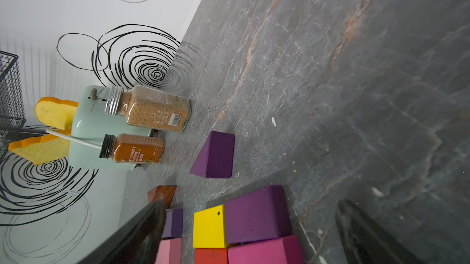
[request] Report the distance the yellow brick seen at [209, 234] lies ahead of the fingertips along the gripper's heading. [inches]
[reply] 1.4
[request] Along the tool's pointing axis, how far past the tip is the purple brick seen at [257, 221]? [inches]
[reply] 0.6
[request] What distance separates the pink brick seen at [277, 253] from the camera? [inches]
[reply] 4.2
[request] Give the horizontal offset in the image from the fingertips to the pink brick seen at [277, 253]. [inches] Positive means right.
[reply] 0.6
[request] Tell me the up/down offset of the purple brick seen at [257, 221] relative to the end effector's line of sight in the wrist image. [inches] Use signs: + is down.
[reply] 1.4
[request] What vertical correction in the tool frame aligns the tool tip with the yellow brick seen at [209, 234]? [inches] Use signs: + is down.
[reply] 3.4
[request] tell me up or down in the wrist image to point at the pink brick seen at [277, 253]
[reply] down
[request] How far should the hand move laterally to line up with the yellow brick seen at [209, 234]? [inches] Count right as positive.
[reply] -1.6
